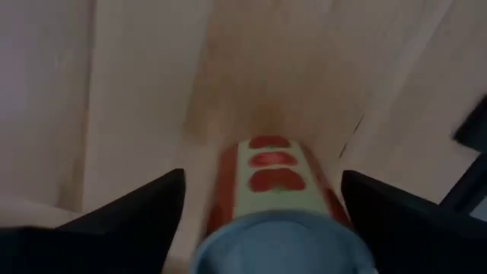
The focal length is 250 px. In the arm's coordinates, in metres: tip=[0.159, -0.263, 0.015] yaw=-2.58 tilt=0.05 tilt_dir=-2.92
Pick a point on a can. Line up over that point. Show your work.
Can: at (278, 205)
Spot straight below the gripper: (267, 182)
Error right in the picture ≈ 0.000 m
Error up in the picture ≈ 0.011 m, ignoring height (the point only appears below the landing spot because of the viewpoint)
Picture right, in the arm's axes = (cos(yaw), sin(yaw)) = (cos(-2.58), sin(-2.58)) = (-0.846, -0.533)
Picture up, in the arm's axes = (-sin(yaw), cos(yaw)) = (0.533, -0.846)
Move = error right × picture right + error up × picture up = 0.000 × (-0.846, -0.533) + 0.011 × (0.533, -0.846) = (0.006, -0.009) m
Target = tip + move = (0.159, -0.263) + (0.006, -0.009) = (0.165, -0.272) m
Distance to move = √(0.006² + (-0.009)²) = 0.011 m
Lined up before the move (within 0.02 m)? 0.011 < 0.02, so yes
